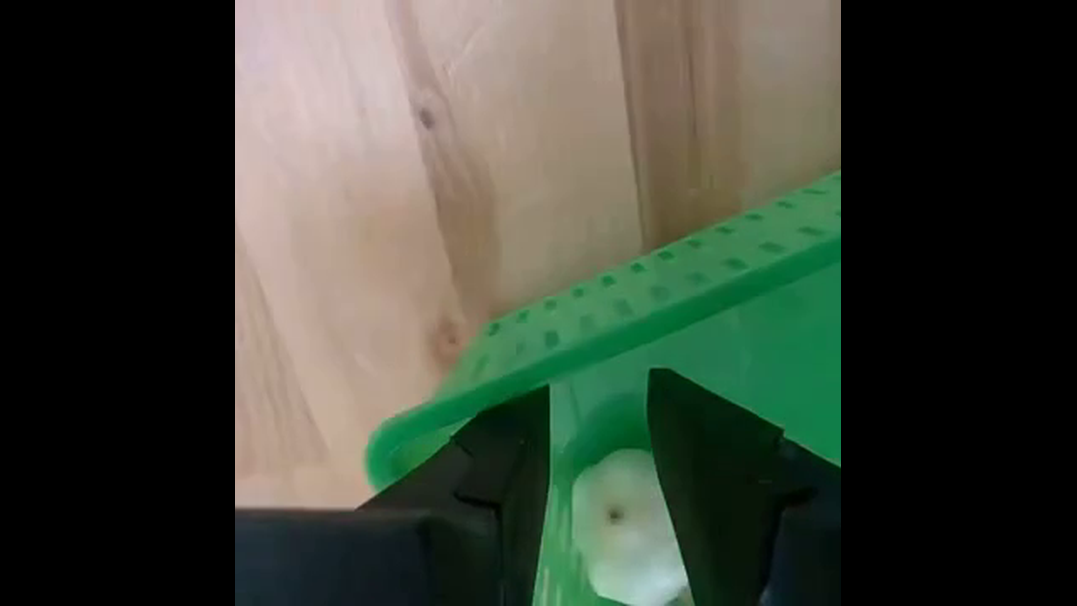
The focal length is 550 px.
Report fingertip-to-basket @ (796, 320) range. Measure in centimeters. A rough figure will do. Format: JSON {"value_cm": 7}
